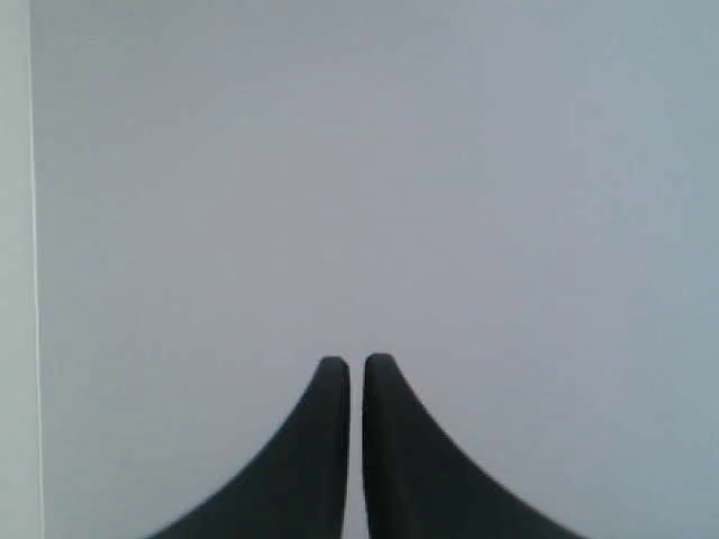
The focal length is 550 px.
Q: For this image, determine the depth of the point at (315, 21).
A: 75.6 cm.
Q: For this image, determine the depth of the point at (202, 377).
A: 85.4 cm.
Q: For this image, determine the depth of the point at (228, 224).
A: 80.4 cm.
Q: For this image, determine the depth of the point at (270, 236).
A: 78.5 cm.
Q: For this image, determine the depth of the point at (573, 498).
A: 62.0 cm.
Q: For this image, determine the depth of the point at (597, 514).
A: 60.8 cm.
